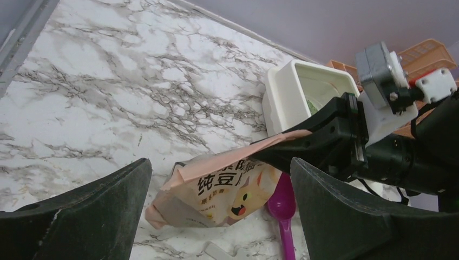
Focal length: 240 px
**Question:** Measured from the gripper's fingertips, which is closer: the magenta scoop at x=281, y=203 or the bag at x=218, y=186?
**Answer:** The bag

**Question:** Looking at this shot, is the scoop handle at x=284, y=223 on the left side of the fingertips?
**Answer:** No

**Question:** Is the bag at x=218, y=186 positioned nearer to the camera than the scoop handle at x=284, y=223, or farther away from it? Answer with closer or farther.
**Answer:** Closer

